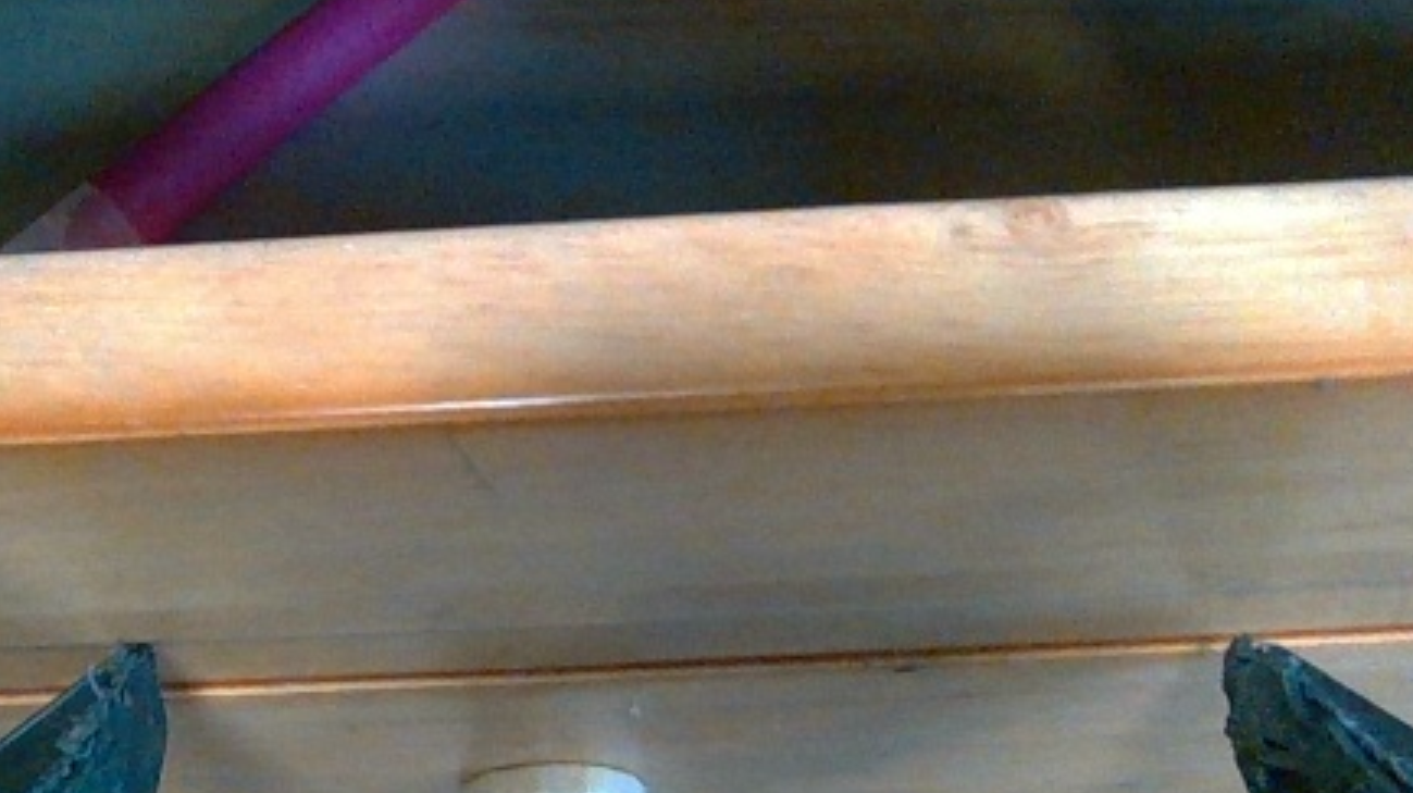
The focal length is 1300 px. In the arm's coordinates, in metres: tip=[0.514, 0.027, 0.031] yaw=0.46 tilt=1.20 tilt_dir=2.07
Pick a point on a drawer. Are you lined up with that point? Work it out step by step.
Drawer: pixel (572, 321)
Spot straight below the gripper: (675, 676)
Gap right in the image: about -0.004 m
Gap up in the image: about 0.002 m
Image right, in the arm's axes = (cos(yaw), sin(yaw)) = (cos(0.46), sin(0.46)) = (0.896, 0.444)
Image up, in the arm's axes = (-sin(yaw), cos(yaw)) = (-0.444, 0.896)
Move = gap right * image right + gap up * image up = -0.004 * (0.896, 0.444) + 0.002 * (-0.444, 0.896) = (-0.004, 0.000) m
New position = tip + move = (0.514, 0.027) + (-0.004, 0.000) = (0.510, 0.027) m
Distance to move = sqrt((-0.004)^2 + 0.000^2) = 0.004 m
Lined up (within 0.02 m)? 0.004 < 0.02, so yes
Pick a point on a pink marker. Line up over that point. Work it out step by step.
Pink marker: pixel (295, 70)
Spot straight below the gripper: (675, 676)
Gap right in the image: about -0.060 m
Gap up in the image: about 0.132 m
Image right, in the arm's axes = (cos(yaw), sin(yaw)) = (cos(0.46), sin(0.46)) = (0.896, 0.444)
Image up, in the arm's axes = (-sin(yaw), cos(yaw)) = (-0.444, 0.896)
Move = gap right * image right + gap up * image up = -0.060 * (0.896, 0.444) + 0.132 * (-0.444, 0.896) = (-0.112, 0.092) m
New position = tip + move = (0.514, 0.027) + (-0.112, 0.092) = (0.402, 0.119) m
Distance to move = sqrt((-0.112)^2 + 0.092^2) = 0.145 m
Already lined up (within 0.02 m)? 0.145 >= 0.02, so no
